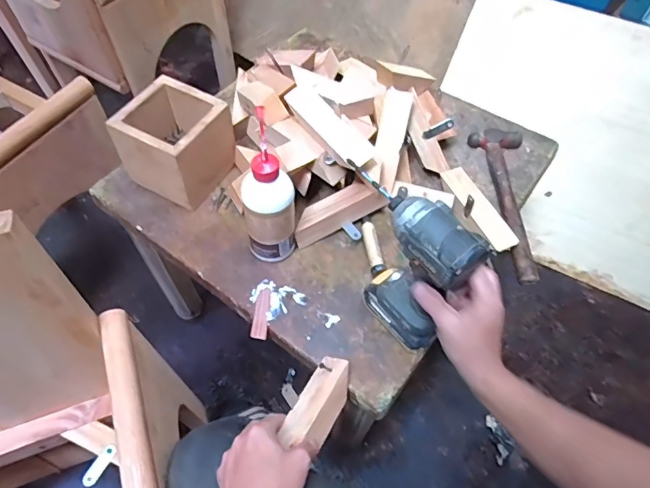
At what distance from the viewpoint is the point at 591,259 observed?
133.1cm

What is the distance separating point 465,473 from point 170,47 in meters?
1.876

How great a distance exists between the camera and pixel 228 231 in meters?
0.752

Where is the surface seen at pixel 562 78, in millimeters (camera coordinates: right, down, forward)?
(655, -456, 1277)

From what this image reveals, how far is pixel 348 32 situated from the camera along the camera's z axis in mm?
1482

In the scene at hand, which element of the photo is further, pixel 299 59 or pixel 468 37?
pixel 468 37

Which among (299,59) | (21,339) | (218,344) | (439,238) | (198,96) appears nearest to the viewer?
(439,238)

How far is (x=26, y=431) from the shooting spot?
0.662 m

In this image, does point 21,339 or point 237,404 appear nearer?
point 21,339

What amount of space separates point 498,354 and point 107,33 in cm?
117.4

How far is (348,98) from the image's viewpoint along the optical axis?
0.767m

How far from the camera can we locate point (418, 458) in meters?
1.066

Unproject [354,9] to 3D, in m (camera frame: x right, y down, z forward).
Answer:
(0.094, -0.736, 1.440)

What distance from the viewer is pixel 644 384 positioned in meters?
1.172

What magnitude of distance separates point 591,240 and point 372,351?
982 millimetres

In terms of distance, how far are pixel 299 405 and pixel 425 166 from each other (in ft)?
1.494

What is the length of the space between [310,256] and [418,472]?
2.124 feet

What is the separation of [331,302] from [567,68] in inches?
40.86

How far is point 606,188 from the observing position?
1286mm

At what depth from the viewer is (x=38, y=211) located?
922 mm

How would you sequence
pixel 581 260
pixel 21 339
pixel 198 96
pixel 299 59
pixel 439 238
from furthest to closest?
pixel 581 260 → pixel 299 59 → pixel 198 96 → pixel 21 339 → pixel 439 238

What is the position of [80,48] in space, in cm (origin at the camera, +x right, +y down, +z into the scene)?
(-67.0, -53.6, 123.7)

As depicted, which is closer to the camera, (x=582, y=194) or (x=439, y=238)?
(x=439, y=238)
